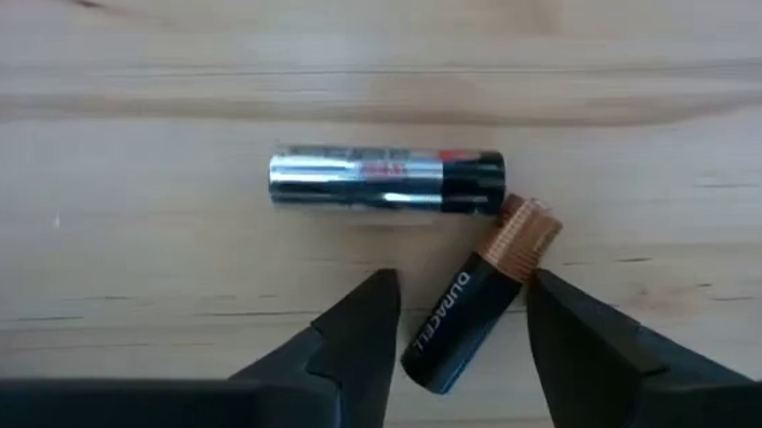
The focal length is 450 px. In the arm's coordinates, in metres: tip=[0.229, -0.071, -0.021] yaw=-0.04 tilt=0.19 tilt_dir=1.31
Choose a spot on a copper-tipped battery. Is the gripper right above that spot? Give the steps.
Copper-tipped battery: at (494, 274)
Where the gripper would land: (458, 293)
Gap right in the picture ≈ 0.006 m
Gap up in the picture ≈ 0.009 m
Picture right, in the arm's axes = (cos(yaw), sin(yaw)) = (cos(-0.04), sin(-0.04)) = (0.999, -0.040)
Picture up, in the arm's axes = (-sin(yaw), cos(yaw)) = (0.040, 0.999)
Move = gap right × picture right + gap up × picture up = 0.006 × (0.999, -0.040) + 0.009 × (0.040, 0.999) = (0.006, 0.009) m
New position = tip + move = (0.229, -0.071) + (0.006, 0.009) = (0.235, -0.062) m
Length of the move = √(0.006² + 0.009²) = 0.011 m
Lined up (within 0.02 m)? 0.011 < 0.02, so yes
